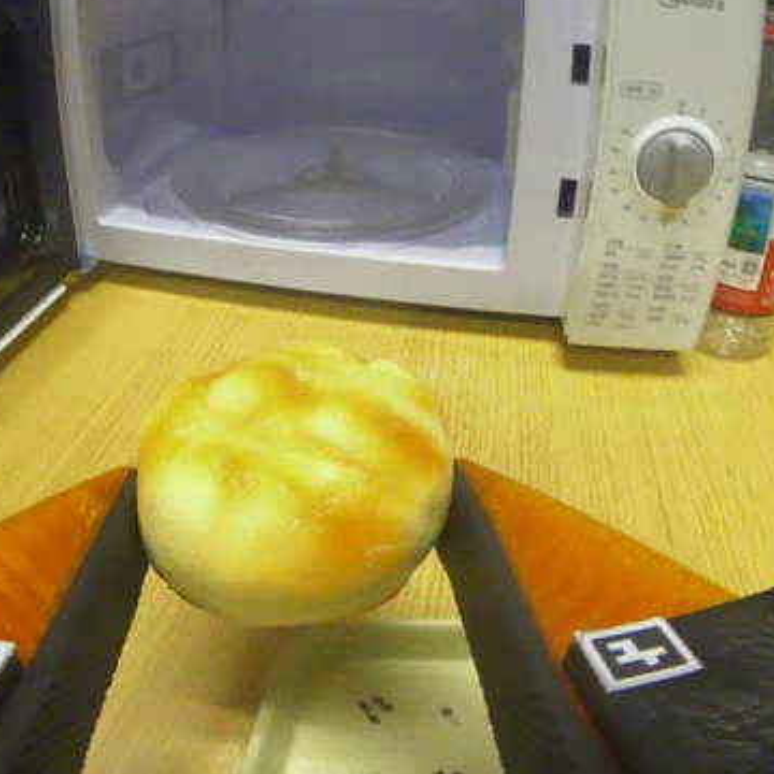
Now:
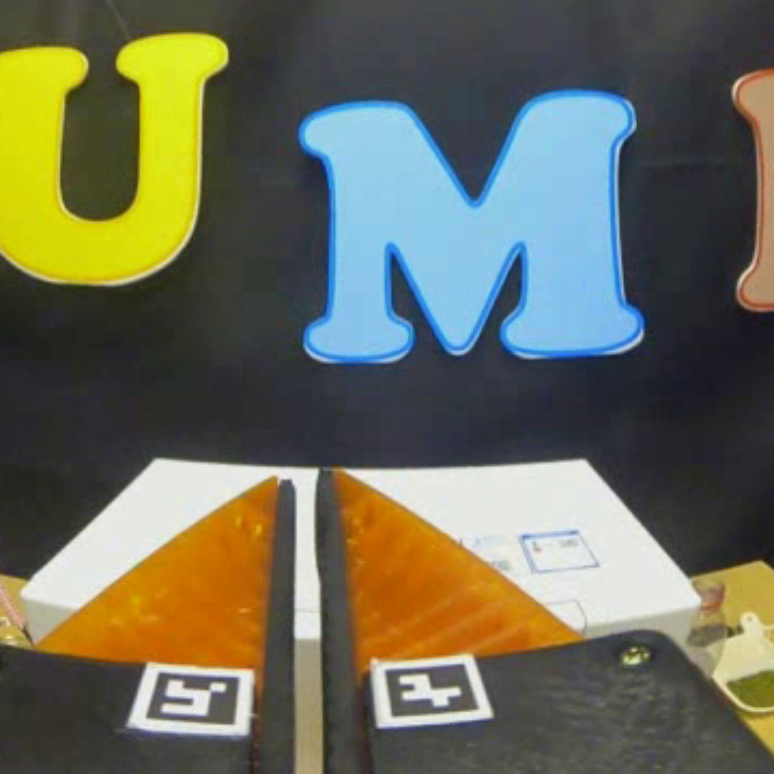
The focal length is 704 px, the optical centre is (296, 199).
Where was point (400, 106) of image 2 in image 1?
out of view
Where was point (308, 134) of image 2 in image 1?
out of view
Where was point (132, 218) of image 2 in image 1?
out of view
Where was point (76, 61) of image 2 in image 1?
out of view
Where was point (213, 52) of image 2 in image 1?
out of view
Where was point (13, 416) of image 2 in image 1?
out of view
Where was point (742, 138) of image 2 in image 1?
out of view
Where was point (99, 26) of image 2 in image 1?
out of view
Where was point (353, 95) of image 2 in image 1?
out of view
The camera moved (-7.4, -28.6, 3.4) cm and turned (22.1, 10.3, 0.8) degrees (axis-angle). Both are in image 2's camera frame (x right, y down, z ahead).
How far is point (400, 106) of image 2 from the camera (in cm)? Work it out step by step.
Match in image 1: out of view, so can't triangulate
Depth: about 68.7 cm
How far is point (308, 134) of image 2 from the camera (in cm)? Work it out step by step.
Match in image 1: out of view, so can't triangulate
Depth: about 69.7 cm
